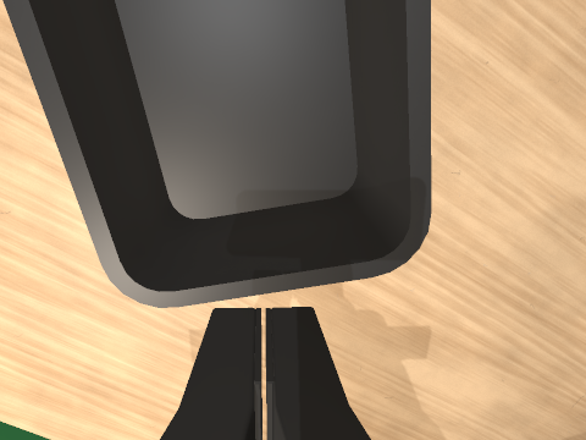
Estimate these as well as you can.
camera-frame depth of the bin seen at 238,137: 8.3 in
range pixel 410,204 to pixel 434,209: 4.2 in
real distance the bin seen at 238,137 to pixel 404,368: 8.5 in
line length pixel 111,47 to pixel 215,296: 5.0 in
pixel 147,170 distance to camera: 7.5 in
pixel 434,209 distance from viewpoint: 9.5 in
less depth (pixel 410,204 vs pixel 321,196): pixel 410,204
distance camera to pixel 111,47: 6.6 in
